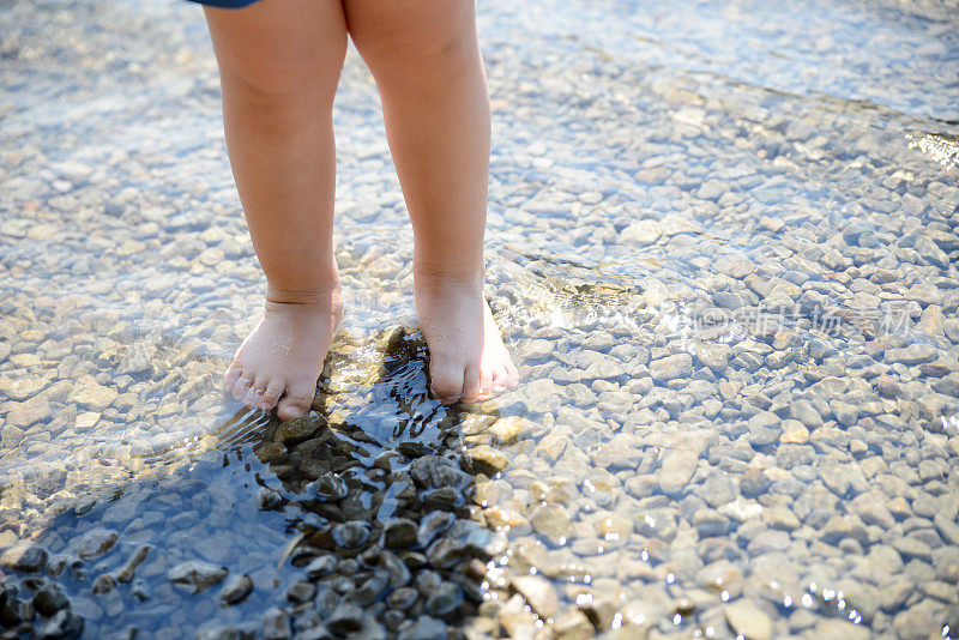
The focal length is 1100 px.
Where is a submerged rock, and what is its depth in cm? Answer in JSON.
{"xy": [197, 574], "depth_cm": 78.3}
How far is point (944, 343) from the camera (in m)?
0.958
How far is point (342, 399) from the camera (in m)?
0.931
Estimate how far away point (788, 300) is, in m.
1.014
